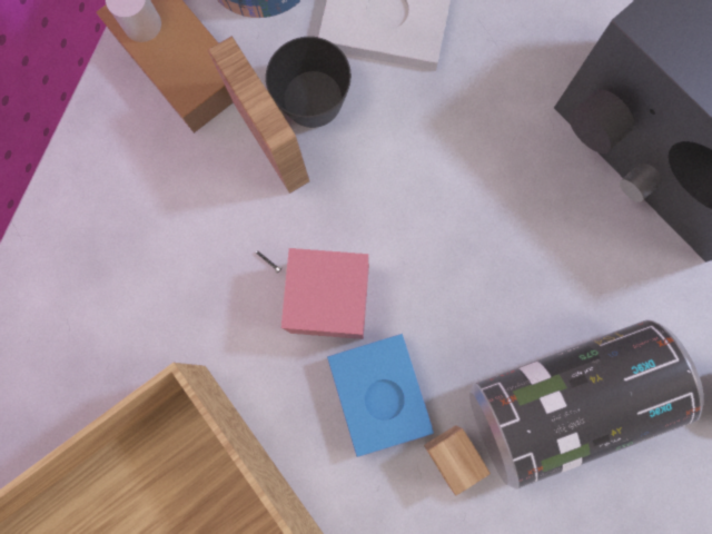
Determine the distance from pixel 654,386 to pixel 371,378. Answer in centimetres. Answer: 16.6
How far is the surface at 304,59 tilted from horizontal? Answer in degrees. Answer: 79
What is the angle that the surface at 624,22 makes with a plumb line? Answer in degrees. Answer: 89
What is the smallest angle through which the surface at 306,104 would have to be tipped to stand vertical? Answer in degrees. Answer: 90
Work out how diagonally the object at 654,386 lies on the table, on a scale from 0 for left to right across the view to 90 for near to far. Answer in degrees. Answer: 20
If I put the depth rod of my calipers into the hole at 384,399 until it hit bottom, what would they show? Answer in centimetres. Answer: 0.5
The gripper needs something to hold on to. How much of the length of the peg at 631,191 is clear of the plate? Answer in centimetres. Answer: 1.7
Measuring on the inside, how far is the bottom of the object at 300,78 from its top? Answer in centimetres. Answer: 3.6
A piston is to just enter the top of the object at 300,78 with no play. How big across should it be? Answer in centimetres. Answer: 5.4
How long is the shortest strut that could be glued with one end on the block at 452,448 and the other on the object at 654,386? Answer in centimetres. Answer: 0.7
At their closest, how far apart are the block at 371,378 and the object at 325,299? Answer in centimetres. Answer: 0.5
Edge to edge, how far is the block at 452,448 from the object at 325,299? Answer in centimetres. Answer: 7.9
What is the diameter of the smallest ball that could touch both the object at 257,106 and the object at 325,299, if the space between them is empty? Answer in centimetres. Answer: 4.7
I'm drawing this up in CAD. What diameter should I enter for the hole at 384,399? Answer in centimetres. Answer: 2.5
